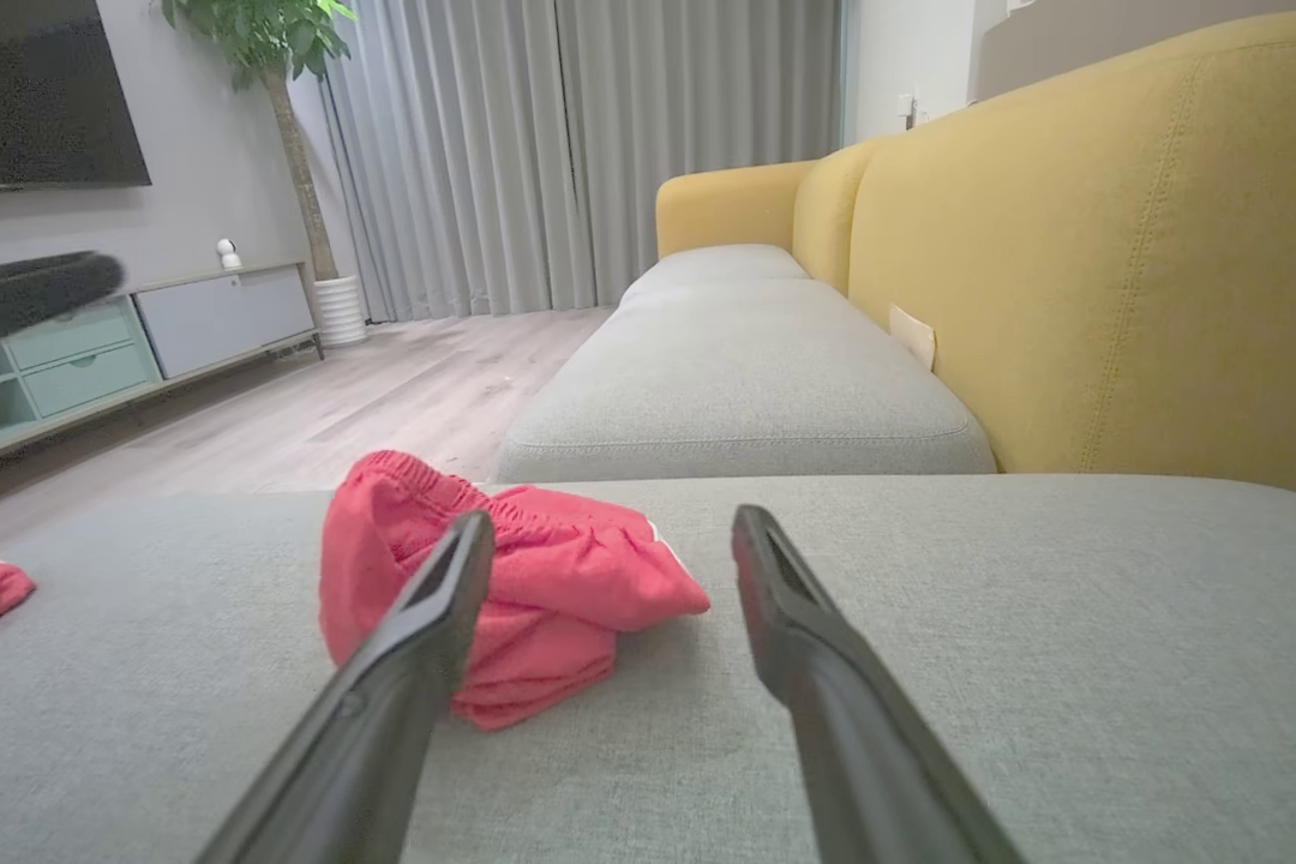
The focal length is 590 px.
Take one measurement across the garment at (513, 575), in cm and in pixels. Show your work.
Actual size ≈ 10.7 cm
Opposite edges: (477, 725), (535, 489)
Size in the image = sqrt((535 - 477)^2 + (725 - 489)^2) = 243 px
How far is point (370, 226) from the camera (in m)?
3.85
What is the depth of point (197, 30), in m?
2.67
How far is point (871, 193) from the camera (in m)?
1.26
